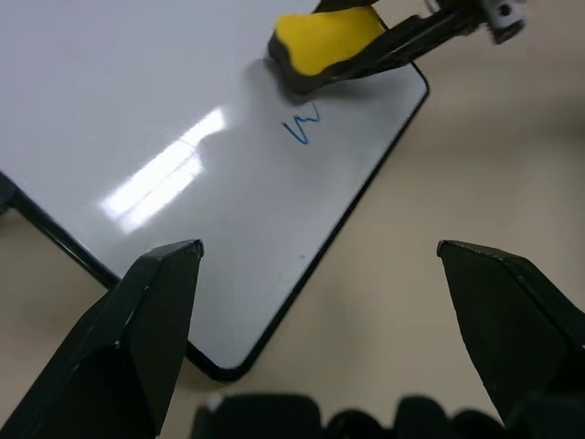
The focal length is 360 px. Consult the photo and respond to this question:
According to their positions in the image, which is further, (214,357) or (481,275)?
(214,357)

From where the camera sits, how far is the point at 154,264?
2.90 inches

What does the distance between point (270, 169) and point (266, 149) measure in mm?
11

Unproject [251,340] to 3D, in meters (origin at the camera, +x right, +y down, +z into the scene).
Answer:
(-0.018, 0.052, 0.158)

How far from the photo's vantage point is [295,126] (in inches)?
8.13

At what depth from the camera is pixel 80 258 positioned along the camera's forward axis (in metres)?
0.132

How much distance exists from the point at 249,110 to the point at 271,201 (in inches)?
2.02

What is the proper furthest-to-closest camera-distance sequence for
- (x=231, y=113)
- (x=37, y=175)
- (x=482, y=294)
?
(x=231, y=113) > (x=37, y=175) > (x=482, y=294)

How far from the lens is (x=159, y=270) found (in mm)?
73

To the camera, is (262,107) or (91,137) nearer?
(91,137)

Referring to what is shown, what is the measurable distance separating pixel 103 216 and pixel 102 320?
3.59 inches

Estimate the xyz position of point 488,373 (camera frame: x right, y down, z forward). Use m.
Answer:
(0.043, 0.033, 0.078)

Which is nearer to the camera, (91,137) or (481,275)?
(481,275)

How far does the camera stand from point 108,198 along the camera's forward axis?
14.3cm

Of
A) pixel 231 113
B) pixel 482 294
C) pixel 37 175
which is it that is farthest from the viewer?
pixel 231 113

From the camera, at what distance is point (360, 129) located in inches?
9.25

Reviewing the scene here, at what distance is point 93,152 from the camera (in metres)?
0.144

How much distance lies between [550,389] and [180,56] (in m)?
0.189

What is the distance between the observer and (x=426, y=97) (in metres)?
0.285

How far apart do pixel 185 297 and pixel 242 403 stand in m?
0.044

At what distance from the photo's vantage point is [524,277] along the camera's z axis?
7.1 centimetres

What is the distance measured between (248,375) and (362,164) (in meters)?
0.141

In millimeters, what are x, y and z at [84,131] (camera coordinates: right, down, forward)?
(-84, -37, 144)
